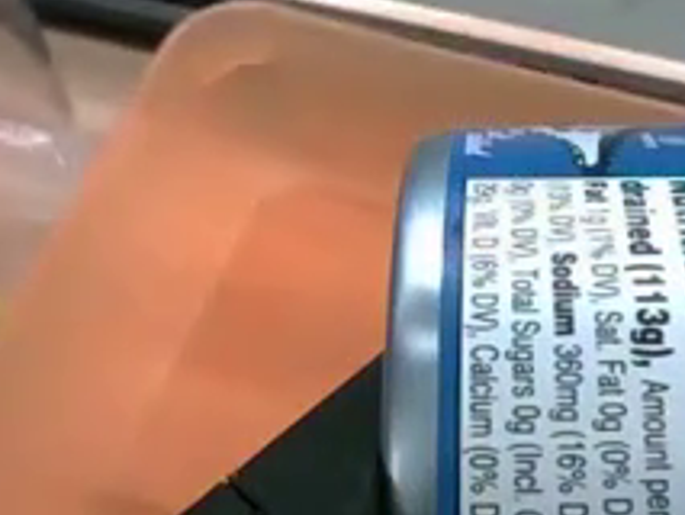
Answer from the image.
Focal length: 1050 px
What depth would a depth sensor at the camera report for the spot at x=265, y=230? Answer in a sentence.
The scene depth at the spot at x=265, y=230 is 31.0 centimetres.

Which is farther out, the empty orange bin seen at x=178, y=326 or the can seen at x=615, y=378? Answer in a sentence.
Comparing the can seen at x=615, y=378 and the empty orange bin seen at x=178, y=326, the more distant object is the empty orange bin.

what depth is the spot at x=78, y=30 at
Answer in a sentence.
In this image, the depth of the spot at x=78, y=30 is roughly 35.7 centimetres.

